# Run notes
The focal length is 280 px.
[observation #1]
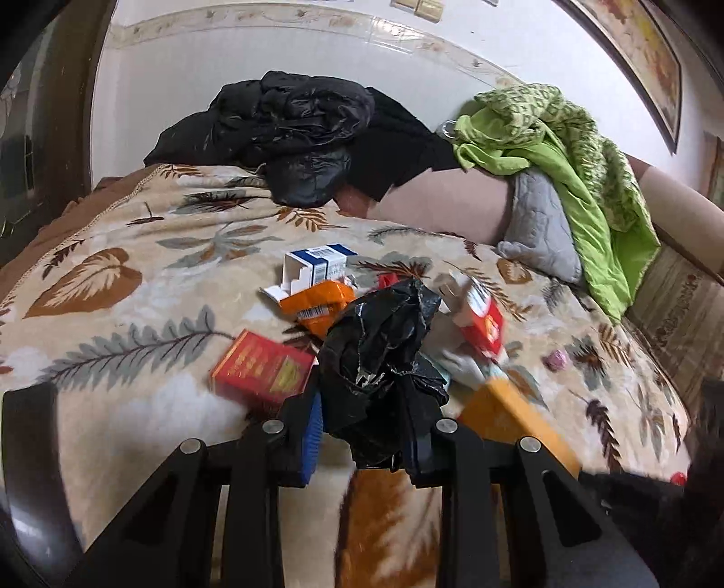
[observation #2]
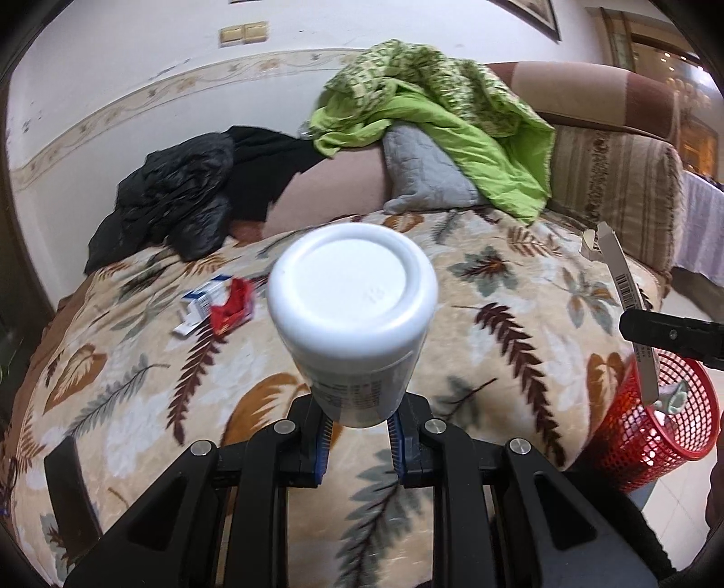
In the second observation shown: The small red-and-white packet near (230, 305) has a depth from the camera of 357 mm.
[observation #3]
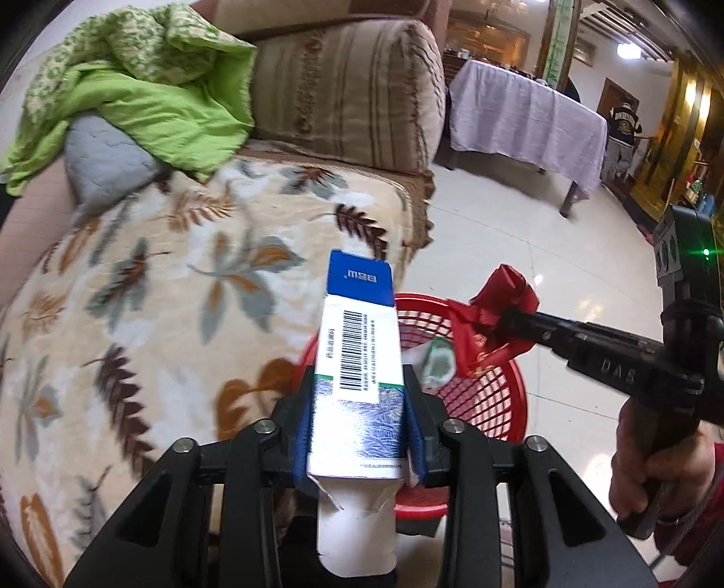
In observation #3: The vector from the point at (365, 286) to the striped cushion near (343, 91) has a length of 502 mm.
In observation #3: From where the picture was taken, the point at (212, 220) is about 355 mm away.
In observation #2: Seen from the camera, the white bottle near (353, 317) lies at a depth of 49 mm.
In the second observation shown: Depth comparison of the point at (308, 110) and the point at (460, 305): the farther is the point at (308, 110).
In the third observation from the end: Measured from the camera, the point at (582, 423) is 229 mm away.
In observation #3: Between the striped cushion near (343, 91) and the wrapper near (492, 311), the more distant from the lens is the striped cushion.
